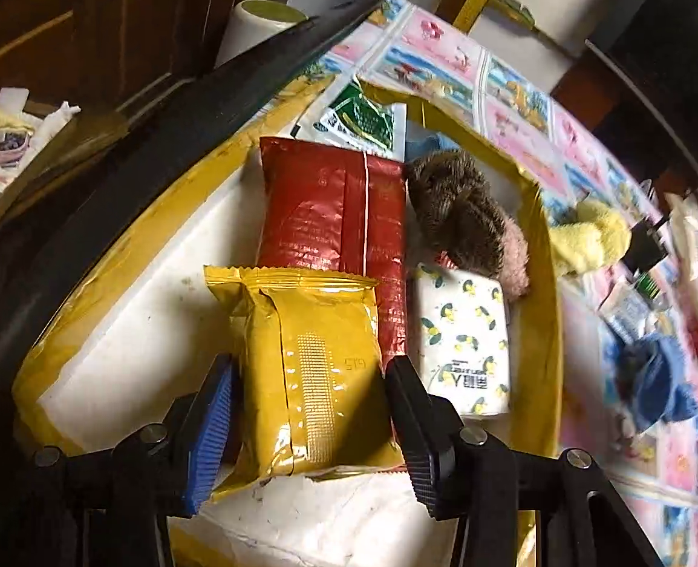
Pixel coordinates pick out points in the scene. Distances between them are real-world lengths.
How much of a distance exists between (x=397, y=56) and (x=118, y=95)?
95.4cm

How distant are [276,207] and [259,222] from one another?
0.03m

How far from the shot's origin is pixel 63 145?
429 millimetres

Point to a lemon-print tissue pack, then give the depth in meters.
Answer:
(463, 340), 0.167 meters

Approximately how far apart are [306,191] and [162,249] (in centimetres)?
7.1

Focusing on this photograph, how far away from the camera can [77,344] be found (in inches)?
4.28

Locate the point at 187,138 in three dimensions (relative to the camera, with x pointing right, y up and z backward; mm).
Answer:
(-95, 87, -195)

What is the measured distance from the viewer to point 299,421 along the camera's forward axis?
0.324 feet

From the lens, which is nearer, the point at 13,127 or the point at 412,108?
the point at 412,108

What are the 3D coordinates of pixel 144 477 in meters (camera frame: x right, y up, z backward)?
(-0.038, -0.038, -0.057)

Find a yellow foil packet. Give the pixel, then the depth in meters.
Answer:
[312, 364], 0.108 meters

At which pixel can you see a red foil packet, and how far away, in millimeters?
(333, 207), 163 millimeters

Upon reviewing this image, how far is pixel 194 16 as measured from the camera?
976 mm

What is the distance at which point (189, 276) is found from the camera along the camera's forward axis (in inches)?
6.11

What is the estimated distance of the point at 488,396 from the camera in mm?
159

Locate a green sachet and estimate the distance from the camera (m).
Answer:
(357,119), 0.243 m

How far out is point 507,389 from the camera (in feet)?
0.54

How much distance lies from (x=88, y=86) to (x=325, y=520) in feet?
3.60

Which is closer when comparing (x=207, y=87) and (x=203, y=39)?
(x=207, y=87)

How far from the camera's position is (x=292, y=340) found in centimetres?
11.0

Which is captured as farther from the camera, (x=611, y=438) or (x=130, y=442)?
(x=611, y=438)
